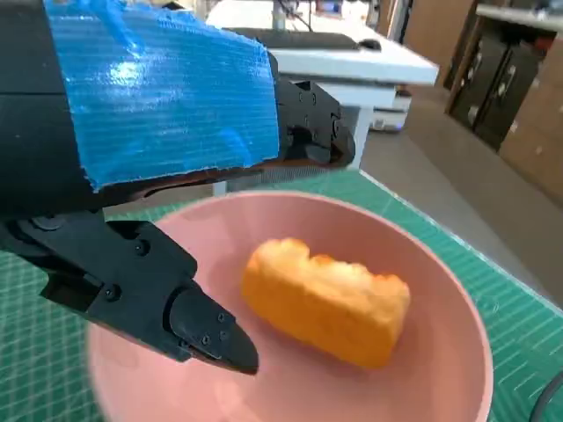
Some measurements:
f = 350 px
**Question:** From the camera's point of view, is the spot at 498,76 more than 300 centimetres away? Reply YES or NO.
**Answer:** NO

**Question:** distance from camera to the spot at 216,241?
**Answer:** The estimated depth of the spot at 216,241 from the camera is 24.5 centimetres.

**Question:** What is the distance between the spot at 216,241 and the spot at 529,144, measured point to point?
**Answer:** The spot at 216,241 and the spot at 529,144 sit about 244.2 centimetres from each other.

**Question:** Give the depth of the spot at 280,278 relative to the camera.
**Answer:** The spot at 280,278 is at a depth of 22.0 centimetres.

